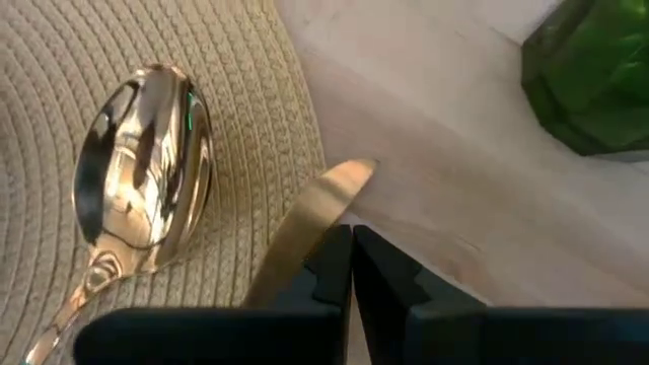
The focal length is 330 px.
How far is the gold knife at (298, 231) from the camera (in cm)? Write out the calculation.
Real size ≈ 5.2 cm
Edge pixels: (244, 299), (356, 159)
Apparent size = sqrt((356 - 244)^2 + (299 - 159)^2) = 179 px
Distance from the camera = focal length * real size / apparent size = 330 * 5.2 / 179 = 9.6 cm
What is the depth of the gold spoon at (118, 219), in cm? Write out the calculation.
Real size ≈ 3.0 cm
Edge pixels: (75, 208), (186, 237)
Apparent size = sqrt((186 - 75)^2 + (237 - 208)^2) = 115 px
Distance from the camera = focal length * real size / apparent size = 330 * 3.0 / 115 = 8.6 cm
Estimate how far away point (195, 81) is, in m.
0.105
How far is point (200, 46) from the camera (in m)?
0.107
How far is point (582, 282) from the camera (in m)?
0.102
